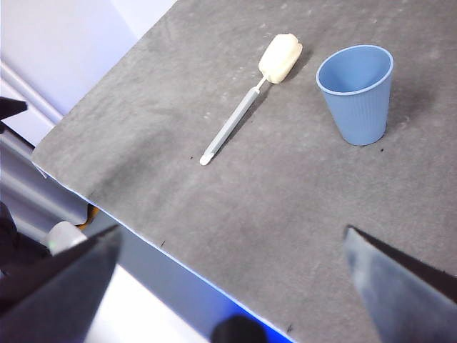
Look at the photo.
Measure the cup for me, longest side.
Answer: Approximately 12 centimetres
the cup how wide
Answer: Approximately 8 centimetres
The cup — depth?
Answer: Approximately 41 centimetres
